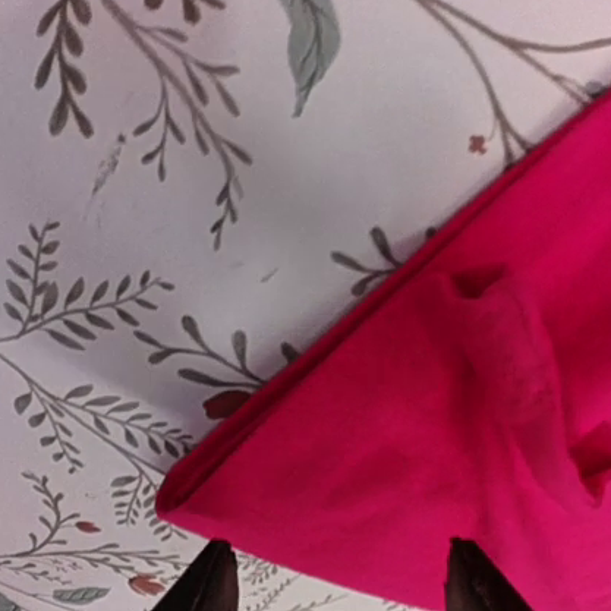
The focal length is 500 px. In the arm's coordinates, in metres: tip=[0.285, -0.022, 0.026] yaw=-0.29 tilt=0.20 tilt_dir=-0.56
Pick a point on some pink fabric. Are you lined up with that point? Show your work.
Pink fabric: pixel (573, 391)
Where the gripper would land: (322, 478)
Offset right in the image ~ 0.061 m
Offset up in the image ~ 0.018 m
Image right, in the arm's axes = (cos(yaw), sin(yaw)) = (cos(-0.29), sin(-0.29)) = (0.958, -0.286)
Image up, in the arm's axes = (-sin(yaw), cos(yaw)) = (0.286, 0.958)
Move = offset right * image right + offset up * image up = 0.061 * (0.958, -0.286) + 0.018 * (0.286, 0.958) = (0.064, 0.000) m
Goal = tip + move = (0.285, -0.022) + (0.064, 0.000) = (0.349, -0.022) m
Length of the move = sqrt(0.064**2 + 0.000**2) = 0.064 m
Lined up (within 0.02 m)? 0.064 >= 0.02, so no
